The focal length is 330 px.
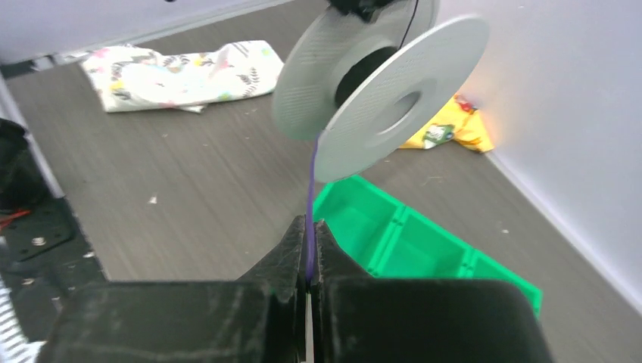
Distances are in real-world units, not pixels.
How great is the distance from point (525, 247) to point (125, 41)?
88.6 cm

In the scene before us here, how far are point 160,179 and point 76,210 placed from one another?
0.398 ft

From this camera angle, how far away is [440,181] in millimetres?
643

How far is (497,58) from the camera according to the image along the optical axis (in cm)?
62.3

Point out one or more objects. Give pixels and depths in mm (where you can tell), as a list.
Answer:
- spool [378, 83]: 237 mm
- cable [312, 181]
- patterned cloth [182, 76]: 587 mm

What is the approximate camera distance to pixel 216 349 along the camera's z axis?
31 mm

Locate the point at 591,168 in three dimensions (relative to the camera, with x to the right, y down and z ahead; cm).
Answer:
(49.4, -3.1, 58.3)

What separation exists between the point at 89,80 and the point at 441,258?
685mm

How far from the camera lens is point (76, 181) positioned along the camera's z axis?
1.618 feet

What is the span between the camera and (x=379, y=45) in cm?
28.7

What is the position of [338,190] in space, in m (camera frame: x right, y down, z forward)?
(0.036, 0.009, 0.548)

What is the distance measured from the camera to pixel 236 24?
717mm

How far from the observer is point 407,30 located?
12.07 inches

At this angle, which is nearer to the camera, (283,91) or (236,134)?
(283,91)

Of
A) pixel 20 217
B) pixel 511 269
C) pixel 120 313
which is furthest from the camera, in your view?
pixel 511 269

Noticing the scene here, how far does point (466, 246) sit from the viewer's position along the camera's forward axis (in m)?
0.496

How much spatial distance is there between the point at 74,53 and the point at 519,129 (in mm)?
886

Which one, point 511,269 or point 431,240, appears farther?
point 511,269
